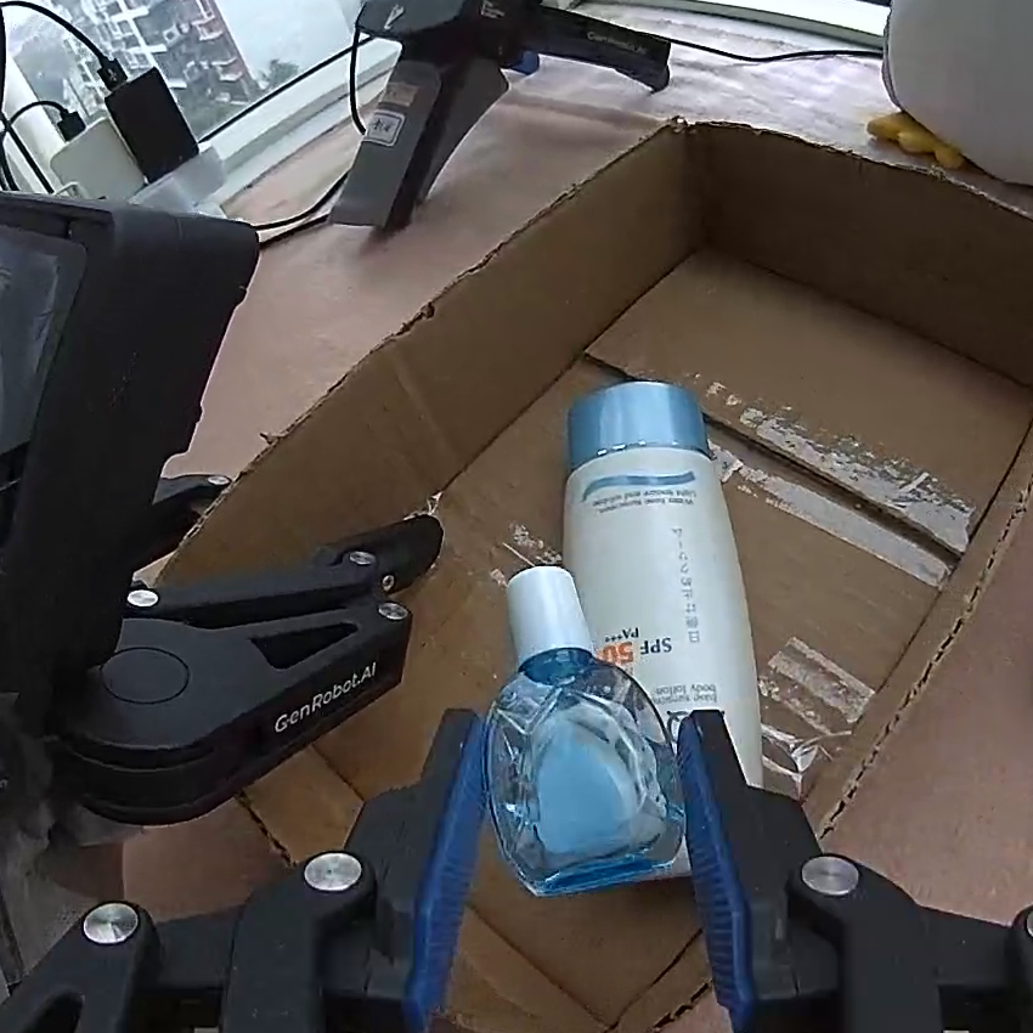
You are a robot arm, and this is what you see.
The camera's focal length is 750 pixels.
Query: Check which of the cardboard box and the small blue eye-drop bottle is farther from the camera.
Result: cardboard box
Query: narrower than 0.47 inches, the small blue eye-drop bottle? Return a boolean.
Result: False
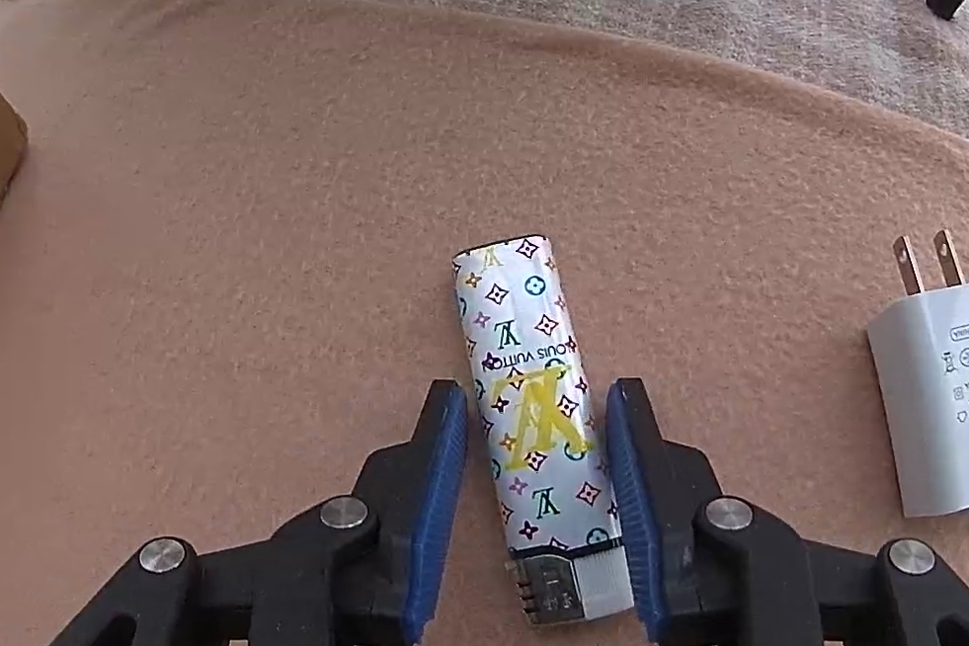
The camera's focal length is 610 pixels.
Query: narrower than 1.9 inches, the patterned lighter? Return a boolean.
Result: True
